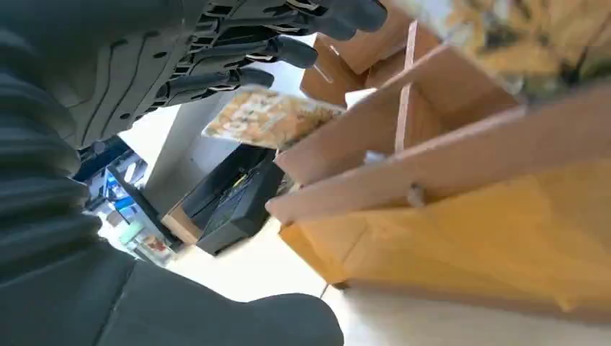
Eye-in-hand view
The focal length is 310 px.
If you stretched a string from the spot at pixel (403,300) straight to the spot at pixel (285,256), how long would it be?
16.6 cm
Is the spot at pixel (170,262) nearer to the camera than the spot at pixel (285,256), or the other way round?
the spot at pixel (285,256)
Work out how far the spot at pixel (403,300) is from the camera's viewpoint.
14.0 cm
